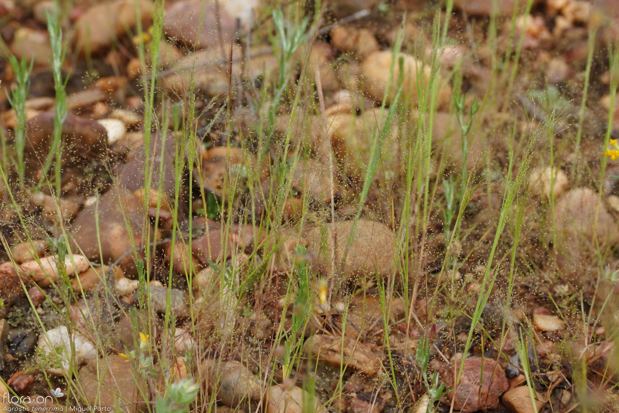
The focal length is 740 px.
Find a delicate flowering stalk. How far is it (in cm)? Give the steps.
Location: (20, 109)
Endpoints: (20, 60), (20, 187)
Span in pixels = 187 - 60 = 127 px
True span ~ 7.7 cm
Depth = focal length * true span / span in pixels = 740 * 7.7 / 127 = 44.9 cm
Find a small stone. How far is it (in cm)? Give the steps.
Location: (356, 250)
Endpoints: (308, 244), (395, 250)
Span in pixels = sqrt((395 - 308)**2 + (250 - 244)**2) = 87 px
True span ~ 4.5 cm
Depth = focal length * true span / span in pixels = 740 * 4.5 / 87 = 38.3 cm
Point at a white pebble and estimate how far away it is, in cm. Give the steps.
Location: (62, 350)
Endpoints: (38, 350), (96, 351)
Span in pixels = sqrt((96 - 38)**2 + (351 - 350)**2) = 58 px
True span ~ 3.1 cm
Depth = focal length * true span / span in pixels = 740 * 3.1 / 58 = 39.6 cm
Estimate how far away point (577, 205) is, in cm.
48.0
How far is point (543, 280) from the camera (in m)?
0.433
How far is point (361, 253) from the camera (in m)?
0.386
